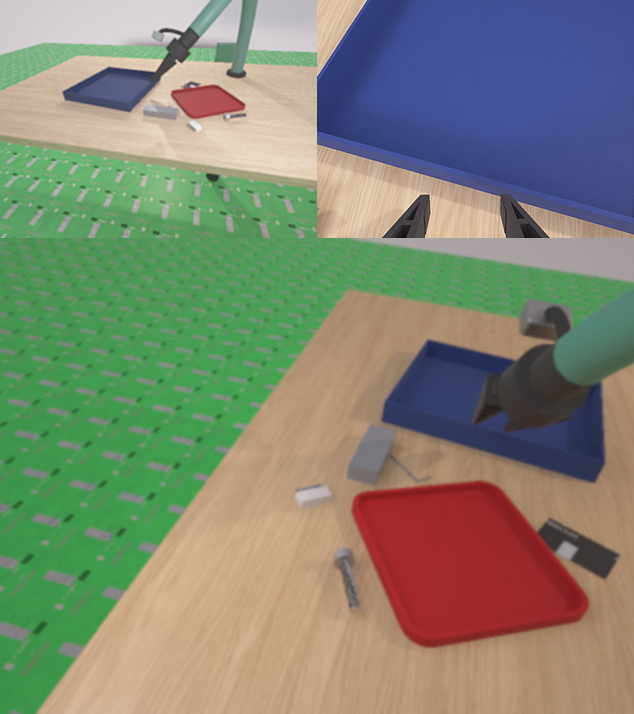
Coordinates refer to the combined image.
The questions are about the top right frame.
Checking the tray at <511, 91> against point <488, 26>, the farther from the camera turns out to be point <488, 26>.
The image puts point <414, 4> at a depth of 28.9 centimetres.
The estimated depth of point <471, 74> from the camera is 24.1 centimetres.
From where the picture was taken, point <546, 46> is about 25.2 centimetres away.
